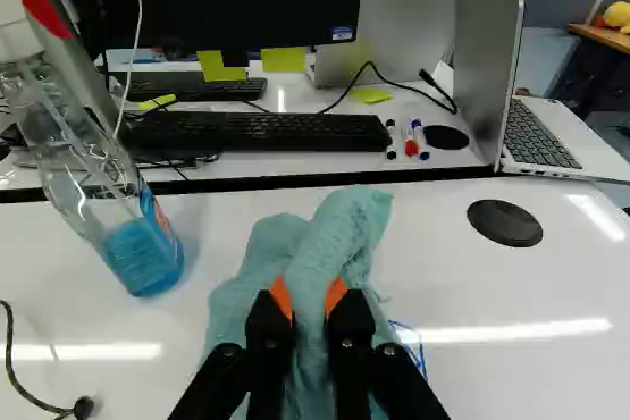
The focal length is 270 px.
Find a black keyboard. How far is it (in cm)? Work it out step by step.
Position in the image: (149, 84)
Endpoints: (131, 86), (266, 86)
Size in the image = 266 - 131 = 135 px
Actual size ≈ 31.4 cm
Distance from the camera = focal length × actual size / size in the image = 270 × 31.4 / 135 = 62.8 cm
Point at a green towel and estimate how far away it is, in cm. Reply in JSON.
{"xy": [330, 248], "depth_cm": 15.4}
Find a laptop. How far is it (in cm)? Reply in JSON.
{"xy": [529, 135], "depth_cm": 47.8}
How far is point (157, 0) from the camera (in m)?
0.316
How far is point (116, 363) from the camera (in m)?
0.236
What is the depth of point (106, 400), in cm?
21.7
